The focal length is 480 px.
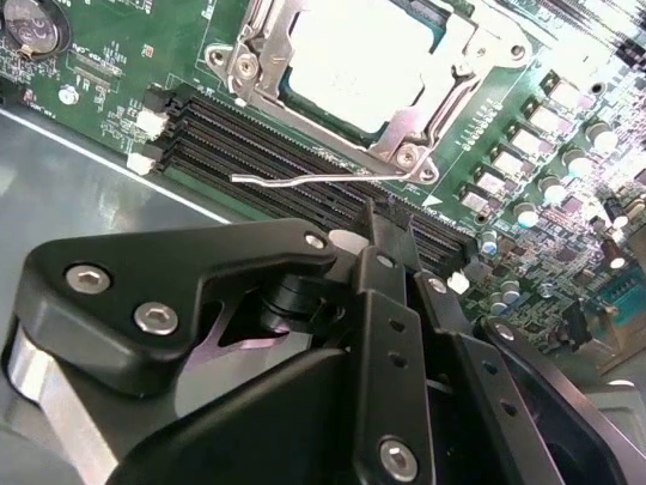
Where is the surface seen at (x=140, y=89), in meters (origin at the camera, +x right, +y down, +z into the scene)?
(-0.074, -0.062, 0.196)

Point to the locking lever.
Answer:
(310, 176)

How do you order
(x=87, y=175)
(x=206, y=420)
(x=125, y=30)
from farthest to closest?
(x=87, y=175) → (x=125, y=30) → (x=206, y=420)

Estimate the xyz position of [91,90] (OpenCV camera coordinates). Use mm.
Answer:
(-95, -63, 200)

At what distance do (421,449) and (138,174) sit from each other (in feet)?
0.612

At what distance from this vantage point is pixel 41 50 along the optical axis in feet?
0.616

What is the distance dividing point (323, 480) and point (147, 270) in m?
0.045

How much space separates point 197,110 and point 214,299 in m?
0.121

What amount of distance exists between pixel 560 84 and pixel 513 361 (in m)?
0.102

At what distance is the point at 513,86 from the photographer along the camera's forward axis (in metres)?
0.169

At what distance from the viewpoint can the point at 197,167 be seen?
0.209 meters

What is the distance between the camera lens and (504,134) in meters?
0.180

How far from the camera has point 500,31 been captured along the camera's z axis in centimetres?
15.7

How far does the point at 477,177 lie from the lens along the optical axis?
0.611 ft

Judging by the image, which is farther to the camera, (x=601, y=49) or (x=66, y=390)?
(x=601, y=49)

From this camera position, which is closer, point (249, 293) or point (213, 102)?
point (249, 293)

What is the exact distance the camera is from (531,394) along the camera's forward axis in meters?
0.106

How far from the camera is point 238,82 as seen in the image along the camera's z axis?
184mm
